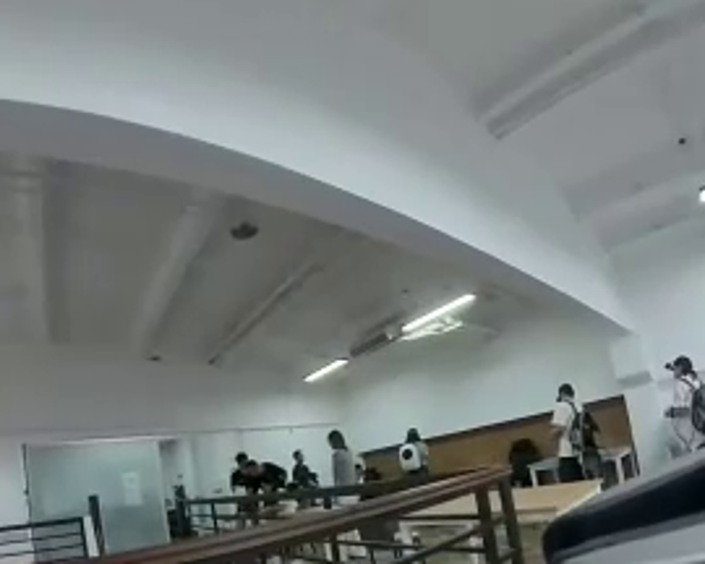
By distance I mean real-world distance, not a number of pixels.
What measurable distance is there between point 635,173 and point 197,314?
16.530ft

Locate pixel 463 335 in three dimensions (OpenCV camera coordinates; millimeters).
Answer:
(1511, 690, 5263)

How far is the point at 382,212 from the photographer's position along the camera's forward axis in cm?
173.8

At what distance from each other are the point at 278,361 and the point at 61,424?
119.21 inches

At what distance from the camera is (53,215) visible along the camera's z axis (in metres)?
2.91

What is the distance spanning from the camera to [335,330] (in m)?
5.56

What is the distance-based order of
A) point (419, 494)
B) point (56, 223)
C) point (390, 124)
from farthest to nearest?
point (56, 223) > point (390, 124) > point (419, 494)

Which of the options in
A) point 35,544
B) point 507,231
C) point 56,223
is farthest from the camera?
point 35,544

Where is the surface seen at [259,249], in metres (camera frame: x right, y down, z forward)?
(-0.881, -0.327, 3.895)

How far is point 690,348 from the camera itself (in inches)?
141.52

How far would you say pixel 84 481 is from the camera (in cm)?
453.7

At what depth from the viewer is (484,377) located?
16.290ft

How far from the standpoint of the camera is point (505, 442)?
4.65 m

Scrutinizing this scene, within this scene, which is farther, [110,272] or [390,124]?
[110,272]

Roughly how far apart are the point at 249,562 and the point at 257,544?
0.163 ft

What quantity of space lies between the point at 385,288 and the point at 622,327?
9.051 ft

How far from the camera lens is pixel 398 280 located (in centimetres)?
473.9

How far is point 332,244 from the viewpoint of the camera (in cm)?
389.9

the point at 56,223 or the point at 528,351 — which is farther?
the point at 528,351

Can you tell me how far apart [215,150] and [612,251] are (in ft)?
15.74

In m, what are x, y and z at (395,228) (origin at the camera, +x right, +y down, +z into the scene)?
(0.192, -0.246, 1.849)

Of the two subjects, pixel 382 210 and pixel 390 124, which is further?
pixel 390 124

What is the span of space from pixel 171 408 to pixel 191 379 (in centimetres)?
50.5
